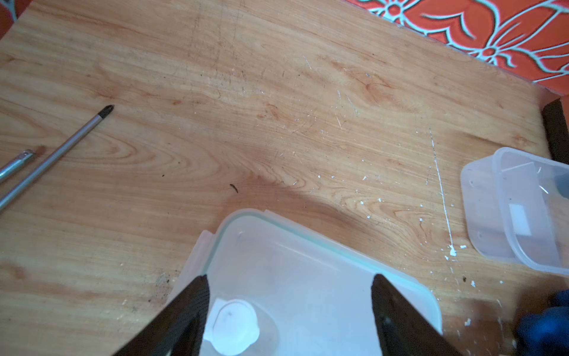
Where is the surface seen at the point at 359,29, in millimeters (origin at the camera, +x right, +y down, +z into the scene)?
(123, -231, 343)

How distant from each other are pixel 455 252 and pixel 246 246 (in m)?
0.277

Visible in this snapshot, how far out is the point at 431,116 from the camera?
12.85 inches

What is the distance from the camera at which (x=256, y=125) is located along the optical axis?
0.248 meters

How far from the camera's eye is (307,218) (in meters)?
0.232

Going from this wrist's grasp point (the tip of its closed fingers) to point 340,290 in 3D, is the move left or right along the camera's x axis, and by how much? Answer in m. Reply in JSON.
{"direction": "right", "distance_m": 0.058}

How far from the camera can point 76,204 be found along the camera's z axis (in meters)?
0.184

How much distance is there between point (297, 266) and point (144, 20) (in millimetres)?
336

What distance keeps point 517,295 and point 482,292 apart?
0.062 metres

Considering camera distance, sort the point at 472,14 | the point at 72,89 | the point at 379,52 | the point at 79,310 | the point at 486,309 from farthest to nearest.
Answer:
1. the point at 472,14
2. the point at 379,52
3. the point at 486,309
4. the point at 72,89
5. the point at 79,310

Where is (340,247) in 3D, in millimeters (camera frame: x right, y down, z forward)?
(62, 81, 231)

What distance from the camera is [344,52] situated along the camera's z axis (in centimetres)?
31.9

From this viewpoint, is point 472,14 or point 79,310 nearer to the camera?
point 79,310

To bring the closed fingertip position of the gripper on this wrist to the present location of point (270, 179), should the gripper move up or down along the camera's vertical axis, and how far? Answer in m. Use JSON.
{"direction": "up", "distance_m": 0.043}

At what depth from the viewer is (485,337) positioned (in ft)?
0.798

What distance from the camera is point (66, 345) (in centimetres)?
15.9

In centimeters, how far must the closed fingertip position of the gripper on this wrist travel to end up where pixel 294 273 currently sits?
12.7

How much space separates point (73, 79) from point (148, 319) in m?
0.242

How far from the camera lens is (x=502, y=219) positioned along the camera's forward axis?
240mm

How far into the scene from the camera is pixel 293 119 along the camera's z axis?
263 mm

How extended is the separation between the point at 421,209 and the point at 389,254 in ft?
0.266

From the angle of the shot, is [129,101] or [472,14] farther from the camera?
[472,14]

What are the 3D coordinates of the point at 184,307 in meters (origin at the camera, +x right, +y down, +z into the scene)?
(-0.038, 0.047, 0.074)

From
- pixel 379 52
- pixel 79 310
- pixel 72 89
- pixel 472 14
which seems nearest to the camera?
pixel 79 310

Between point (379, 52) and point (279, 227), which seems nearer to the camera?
point (279, 227)

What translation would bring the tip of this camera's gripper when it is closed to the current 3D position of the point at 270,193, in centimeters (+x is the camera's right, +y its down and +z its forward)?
(-2.0, -2.8, 13.4)

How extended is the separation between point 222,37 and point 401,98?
28.4cm
